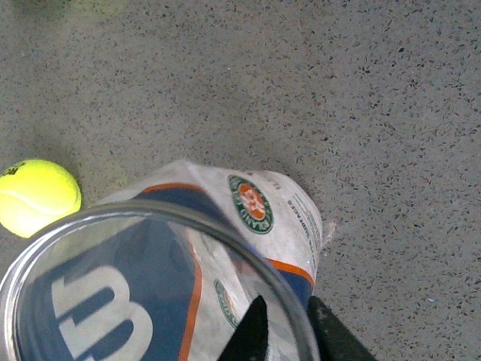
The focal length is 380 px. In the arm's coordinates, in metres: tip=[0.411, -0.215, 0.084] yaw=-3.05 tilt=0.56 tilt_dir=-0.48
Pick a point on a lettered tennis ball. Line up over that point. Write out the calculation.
Lettered tennis ball: pixel (35, 193)
Going straight down, the gripper lands at: (378, 213)
Offset right in the image: about -0.253 m
Offset up in the image: about 0.001 m
Image right, in the arm's axes = (cos(yaw), sin(yaw)) = (cos(-3.05), sin(-3.05)) = (-0.996, -0.091)
Image up, in the arm's axes = (-sin(yaw), cos(yaw)) = (0.091, -0.996)
Move = offset right * image right + offset up * image up = -0.253 * (-0.996, -0.091) + 0.001 * (0.091, -0.996) = (0.252, 0.022) m
Target = tip + move = (0.411, -0.215) + (0.252, 0.022) = (0.663, -0.193) m
Distance to move = sqrt(0.252^2 + 0.022^2) = 0.253 m
Lined up before the move (within 0.02 m)? 0.253 >= 0.02, so no
